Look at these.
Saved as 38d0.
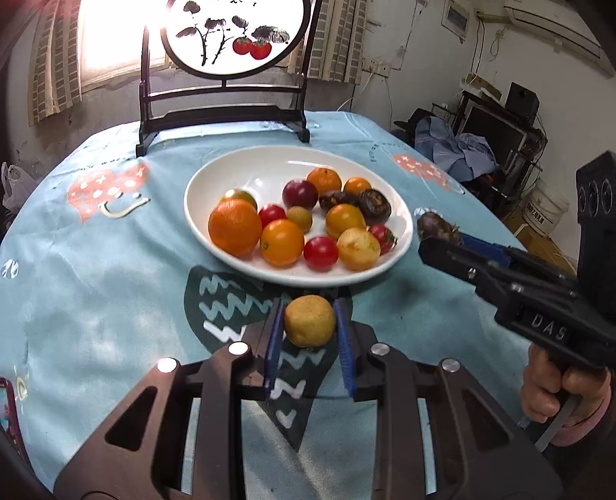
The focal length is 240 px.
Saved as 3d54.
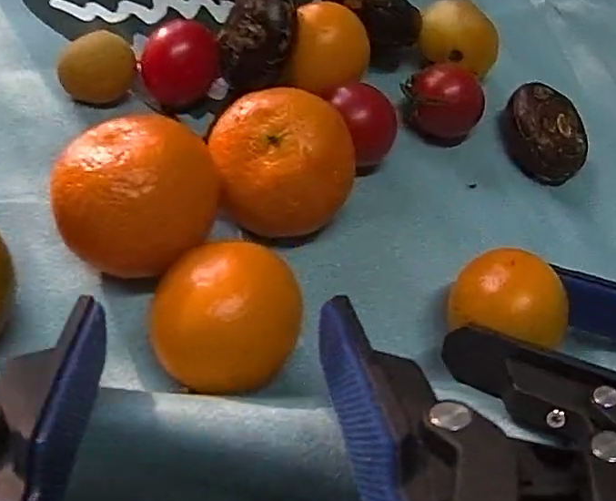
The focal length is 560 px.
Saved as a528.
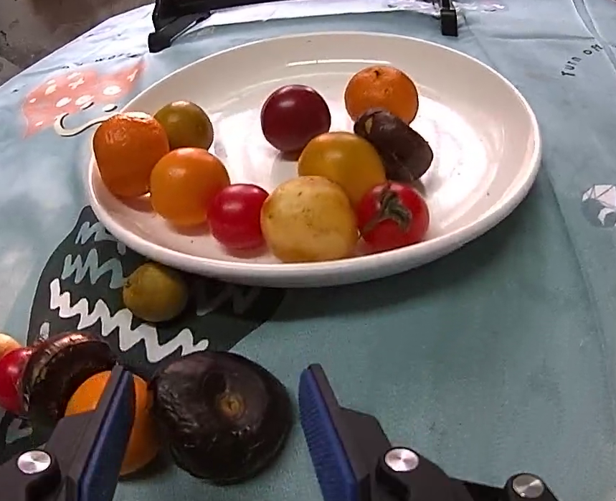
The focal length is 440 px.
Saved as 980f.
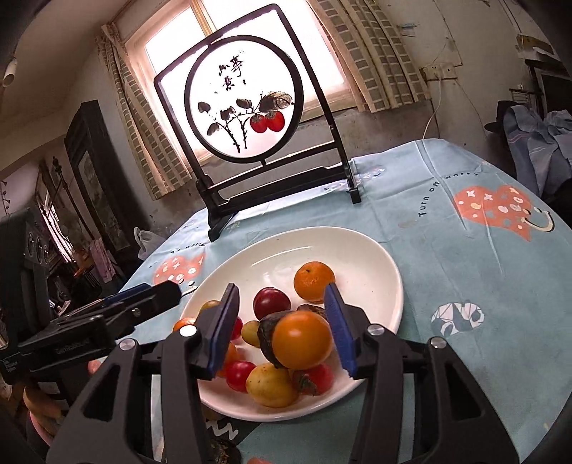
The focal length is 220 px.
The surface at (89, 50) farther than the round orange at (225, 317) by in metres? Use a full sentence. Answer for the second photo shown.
Relative to the round orange at (225, 317), the surface at (89, 50) is further back by 0.042m.
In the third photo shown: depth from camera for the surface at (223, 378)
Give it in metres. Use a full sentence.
The estimated depth of the surface at (223, 378) from the camera is 0.134m.
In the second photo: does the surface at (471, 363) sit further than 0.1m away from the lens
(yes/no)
yes
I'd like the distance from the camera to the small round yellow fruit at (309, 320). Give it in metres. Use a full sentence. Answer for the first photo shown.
The scene depth at the small round yellow fruit at (309, 320) is 0.103m.
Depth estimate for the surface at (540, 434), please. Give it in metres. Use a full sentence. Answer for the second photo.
The camera's distance to the surface at (540, 434) comes out to 0.126m.
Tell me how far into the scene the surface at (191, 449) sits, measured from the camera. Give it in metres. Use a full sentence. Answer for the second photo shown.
Seen from the camera, the surface at (191, 449) lies at a depth of 0.114m.
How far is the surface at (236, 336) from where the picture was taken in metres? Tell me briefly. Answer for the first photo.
The surface at (236, 336) lies at roughly 0.163m from the camera.
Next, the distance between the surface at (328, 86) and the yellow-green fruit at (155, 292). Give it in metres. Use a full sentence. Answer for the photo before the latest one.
The yellow-green fruit at (155, 292) lies at a distance from the surface at (328, 86) of about 0.205m.
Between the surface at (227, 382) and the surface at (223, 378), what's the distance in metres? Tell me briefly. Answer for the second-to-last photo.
The surface at (227, 382) and the surface at (223, 378) are 0.002m apart.
